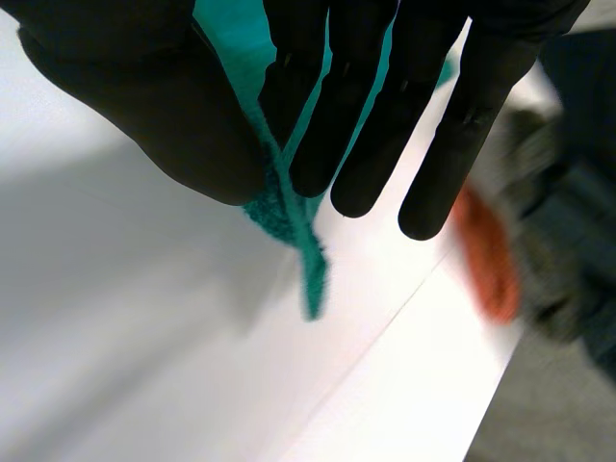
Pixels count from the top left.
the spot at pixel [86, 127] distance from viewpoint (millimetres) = 175
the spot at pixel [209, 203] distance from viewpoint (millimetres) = 204
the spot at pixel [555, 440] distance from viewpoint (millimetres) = 930
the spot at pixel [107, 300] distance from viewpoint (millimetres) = 168
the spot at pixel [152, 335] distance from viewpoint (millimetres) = 176
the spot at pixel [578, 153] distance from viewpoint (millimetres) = 253
